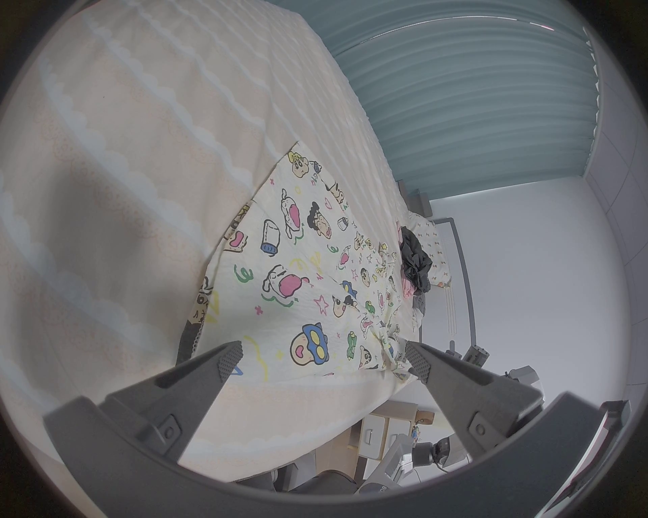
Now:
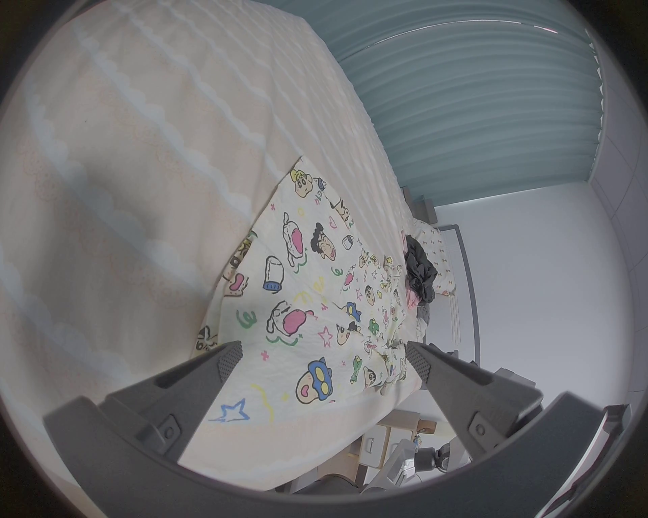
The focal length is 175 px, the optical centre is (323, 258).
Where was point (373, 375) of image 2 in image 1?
[369, 355]
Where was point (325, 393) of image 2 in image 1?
[321, 357]
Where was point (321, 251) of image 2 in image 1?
[317, 228]
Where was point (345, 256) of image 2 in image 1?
[340, 236]
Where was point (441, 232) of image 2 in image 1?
[437, 225]
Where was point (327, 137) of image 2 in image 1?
[322, 126]
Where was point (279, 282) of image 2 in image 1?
[276, 245]
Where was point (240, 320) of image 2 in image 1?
[237, 275]
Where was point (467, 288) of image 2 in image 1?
[462, 280]
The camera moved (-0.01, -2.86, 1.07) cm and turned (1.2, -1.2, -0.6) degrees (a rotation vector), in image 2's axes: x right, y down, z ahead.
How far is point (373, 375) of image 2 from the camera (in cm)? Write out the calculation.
In image 1: (369, 355)
Lens distortion: too large to triangulate
Depth by eye ≈ 29.0 cm
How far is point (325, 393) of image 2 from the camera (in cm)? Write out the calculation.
In image 1: (321, 357)
Lens distortion: too large to triangulate
Depth by eye ≈ 14.5 cm
